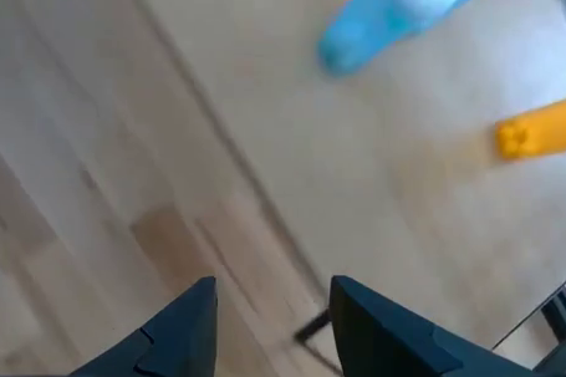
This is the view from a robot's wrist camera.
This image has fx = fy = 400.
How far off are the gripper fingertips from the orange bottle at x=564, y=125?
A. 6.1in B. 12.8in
A. 6.1in
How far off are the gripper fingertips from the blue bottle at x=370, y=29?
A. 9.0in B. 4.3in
B. 4.3in
